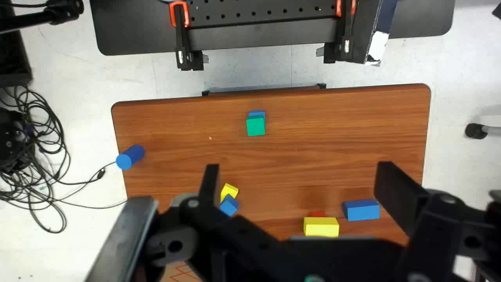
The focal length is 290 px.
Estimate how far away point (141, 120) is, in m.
0.56
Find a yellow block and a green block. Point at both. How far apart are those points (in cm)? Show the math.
Yellow block: at (319, 226), depth ~ 53.5 cm
Green block: at (256, 130), depth ~ 48.6 cm
Difference in the image plane ~ 21.2 cm
Depth difference = 53.5 - 48.6 = 4.9 cm
Straight-line distance = sqrt(difference in the image plane**2 + depth difference**2) = sqrt(21.2**2 + 4.9**2) = 21.8 cm
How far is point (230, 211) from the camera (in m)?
0.55
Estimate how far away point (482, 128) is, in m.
1.26
